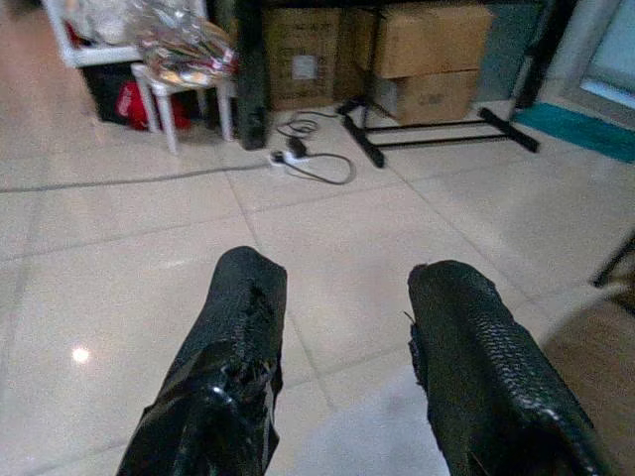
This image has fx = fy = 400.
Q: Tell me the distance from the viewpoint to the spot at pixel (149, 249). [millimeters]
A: About 997 millimeters
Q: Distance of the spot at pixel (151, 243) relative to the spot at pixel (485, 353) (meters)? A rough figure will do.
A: About 1.05 meters
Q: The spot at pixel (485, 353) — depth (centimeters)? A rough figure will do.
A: About 6 centimeters
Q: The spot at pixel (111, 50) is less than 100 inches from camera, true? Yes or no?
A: Yes
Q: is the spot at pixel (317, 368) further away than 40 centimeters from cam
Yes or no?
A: Yes
